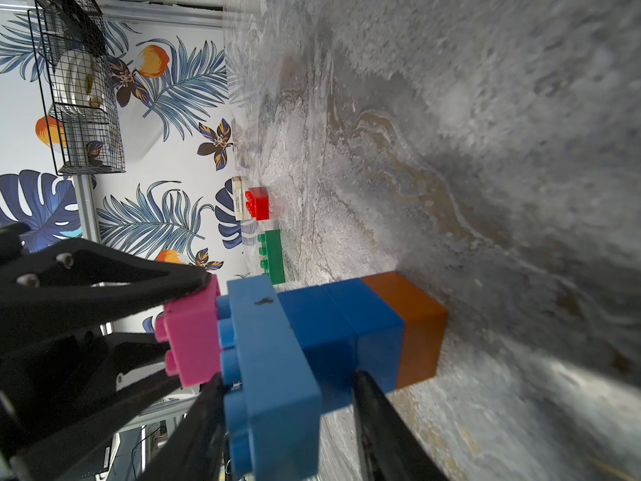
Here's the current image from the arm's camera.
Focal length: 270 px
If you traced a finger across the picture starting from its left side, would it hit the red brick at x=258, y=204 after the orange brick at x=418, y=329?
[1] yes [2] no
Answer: [2]
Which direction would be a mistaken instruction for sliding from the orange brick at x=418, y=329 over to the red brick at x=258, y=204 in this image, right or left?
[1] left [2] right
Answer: [2]
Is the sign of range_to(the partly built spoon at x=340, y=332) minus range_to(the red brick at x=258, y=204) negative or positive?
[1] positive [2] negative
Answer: [2]
